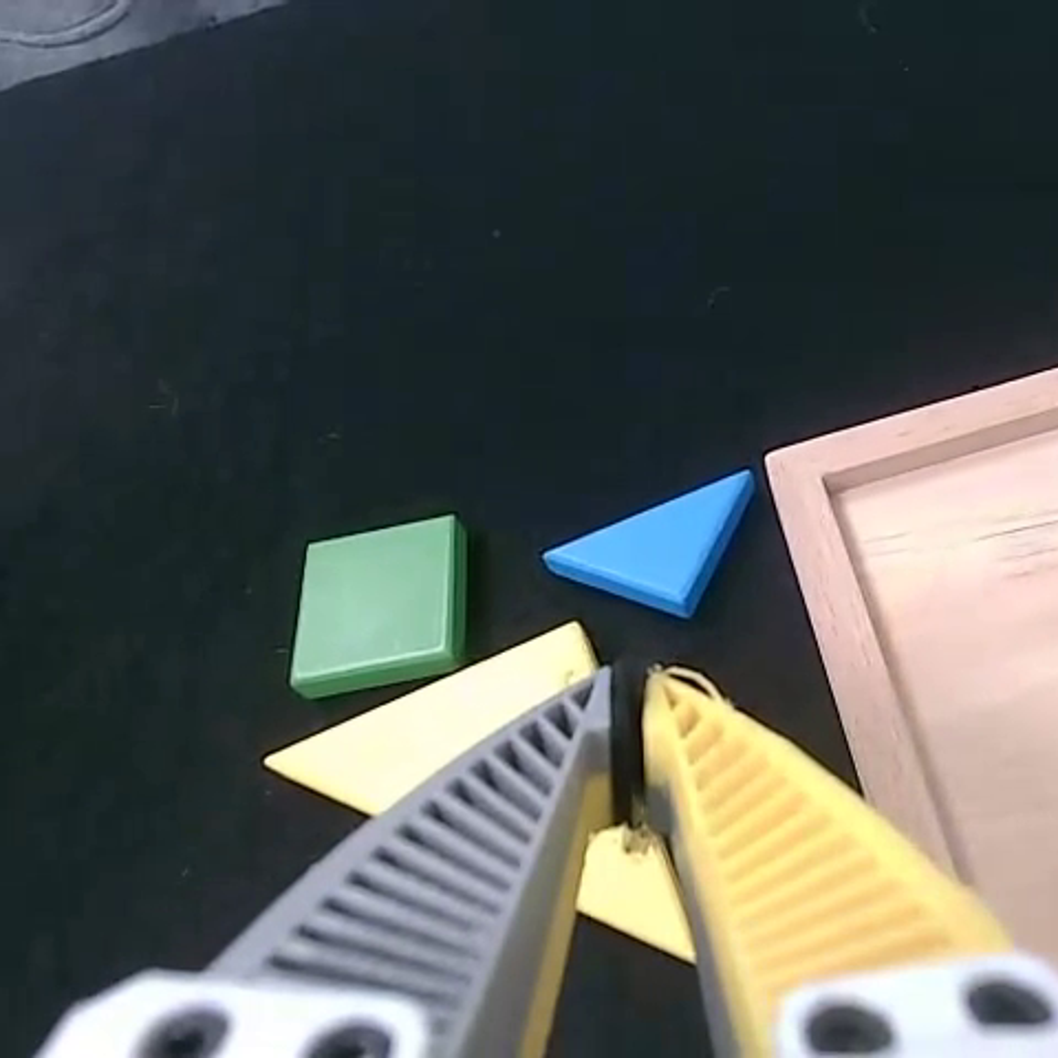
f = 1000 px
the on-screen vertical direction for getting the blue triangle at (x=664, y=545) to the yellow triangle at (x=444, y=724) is down
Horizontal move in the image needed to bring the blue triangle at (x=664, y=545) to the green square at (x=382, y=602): left.
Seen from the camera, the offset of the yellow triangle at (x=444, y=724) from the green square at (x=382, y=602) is 1.7 centimetres right, 2.1 centimetres down and 1.7 centimetres back.
